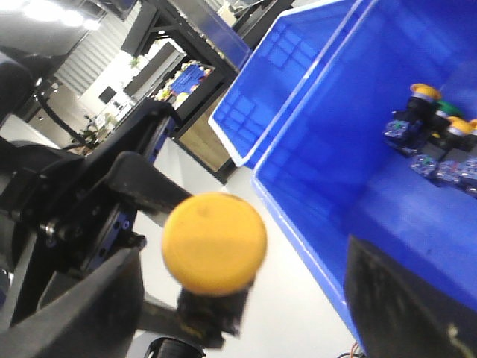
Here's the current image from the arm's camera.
Q: Is the target, the blue crate seen at x=329, y=179, left or right of where the fingers are? Tell me briefly.
A: Right, I think.
Q: What's the lateral misalignment of the yellow button seen at x=214, y=240 relative to the jaws, in m? Round it. Tell me briefly.
A: Around 0.01 m to the left.
Q: Where along the depth axis is the yellow button seen at x=214, y=240, counting from the camera, in m? Round it. Tell me briefly.
A: Approximately 0.13 m.
Q: Going 0.94 m along the direction the fingers point: short of the blue crate seen at x=329, y=179 still? True or false?
A: False
